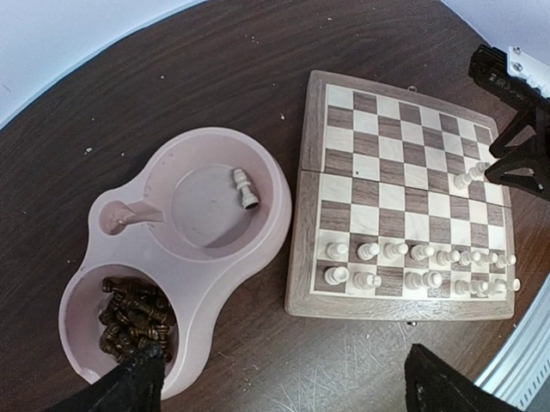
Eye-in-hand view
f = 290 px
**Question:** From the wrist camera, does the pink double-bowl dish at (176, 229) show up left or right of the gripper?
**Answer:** Left

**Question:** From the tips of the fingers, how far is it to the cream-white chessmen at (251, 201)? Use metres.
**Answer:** 0.203 m

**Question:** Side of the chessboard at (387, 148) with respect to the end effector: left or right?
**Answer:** Right

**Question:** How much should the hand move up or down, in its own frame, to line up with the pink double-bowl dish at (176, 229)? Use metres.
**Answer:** 0.043 m down

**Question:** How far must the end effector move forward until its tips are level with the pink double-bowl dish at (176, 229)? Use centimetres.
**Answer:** 18.6 cm

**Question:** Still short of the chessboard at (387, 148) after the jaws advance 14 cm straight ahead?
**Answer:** Yes

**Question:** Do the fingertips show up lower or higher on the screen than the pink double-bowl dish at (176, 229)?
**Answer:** Lower

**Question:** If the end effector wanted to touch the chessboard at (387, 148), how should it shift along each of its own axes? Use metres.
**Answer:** 0.114 m right, 0.028 m up, 0.250 m forward

